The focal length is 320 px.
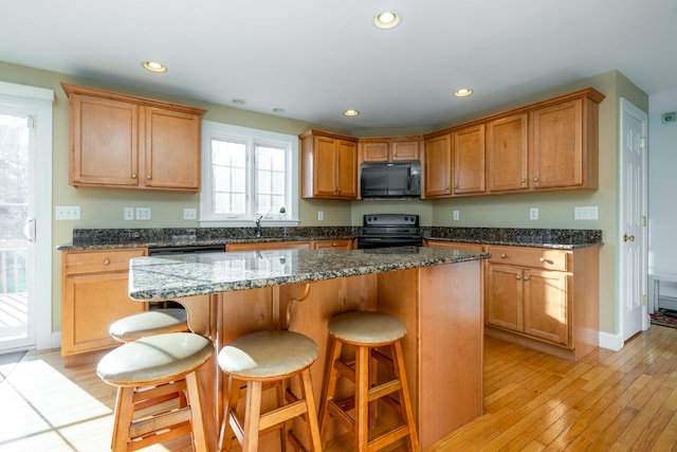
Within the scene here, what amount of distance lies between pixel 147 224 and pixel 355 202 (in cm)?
259

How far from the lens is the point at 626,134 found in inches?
112

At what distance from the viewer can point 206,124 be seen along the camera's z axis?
3457 mm

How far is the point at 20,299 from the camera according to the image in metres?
2.72

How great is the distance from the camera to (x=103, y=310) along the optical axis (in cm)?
246

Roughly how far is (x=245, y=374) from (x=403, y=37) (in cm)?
230

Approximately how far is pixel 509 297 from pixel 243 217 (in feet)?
9.48

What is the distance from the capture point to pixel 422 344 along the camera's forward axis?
1511 mm

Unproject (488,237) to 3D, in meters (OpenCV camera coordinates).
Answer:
(1.74, 0.14, 3.70)

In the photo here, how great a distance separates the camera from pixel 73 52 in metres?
2.45

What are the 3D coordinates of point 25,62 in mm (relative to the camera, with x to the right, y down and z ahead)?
(-2571, -1340, 2623)

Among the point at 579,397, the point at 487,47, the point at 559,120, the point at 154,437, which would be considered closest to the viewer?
the point at 154,437

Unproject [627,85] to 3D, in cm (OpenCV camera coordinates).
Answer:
(262, -127, 289)

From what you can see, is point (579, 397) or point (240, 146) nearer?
point (579, 397)

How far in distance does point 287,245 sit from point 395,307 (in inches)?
78.0

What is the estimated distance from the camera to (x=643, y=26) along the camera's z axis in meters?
2.12

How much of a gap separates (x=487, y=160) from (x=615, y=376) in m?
2.14

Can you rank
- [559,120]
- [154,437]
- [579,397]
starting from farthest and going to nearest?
1. [559,120]
2. [579,397]
3. [154,437]

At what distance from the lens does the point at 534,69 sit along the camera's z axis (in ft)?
8.91

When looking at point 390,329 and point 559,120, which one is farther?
point 559,120

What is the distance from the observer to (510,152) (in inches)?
125

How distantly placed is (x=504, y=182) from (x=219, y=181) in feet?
10.0

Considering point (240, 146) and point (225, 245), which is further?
point (240, 146)
